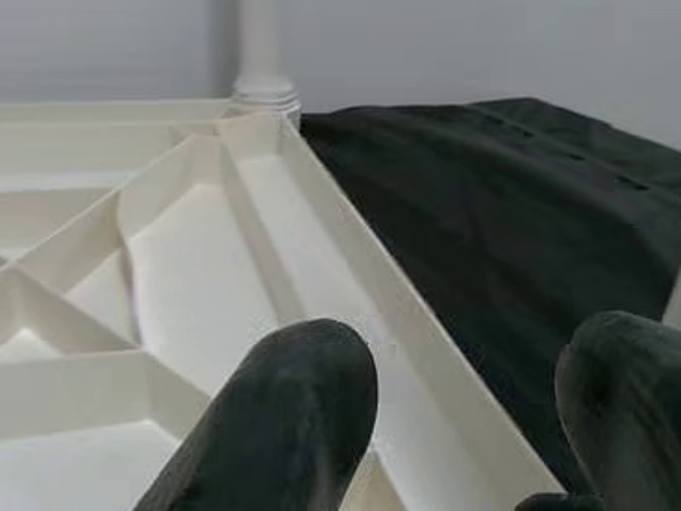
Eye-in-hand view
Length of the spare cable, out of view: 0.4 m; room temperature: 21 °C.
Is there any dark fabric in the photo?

Yes, there is dark fabric on the right side.

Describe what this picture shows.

Two dark gripper fingers reach toward a cream-coloured plastic piece with raised ribs and a post at its corner, with dark fabric lying beside it.

The ribbed underside at pixel 28,336 — depth?

0.310 metres, roughly.

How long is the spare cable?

The spare cable is 0.4 m long.

I'd like the distance from the camera to the spot at 604,367.

About 0.084 metres from the camera.

What's the z-distance of the spot at 596,324 from the camera?

About 0.091 metres.

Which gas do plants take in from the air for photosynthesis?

Carbon dioxide

Please give distance of the spot at 596,324 from the ribbed underside at pixel 28,336.

I'd say 0.269 metres.

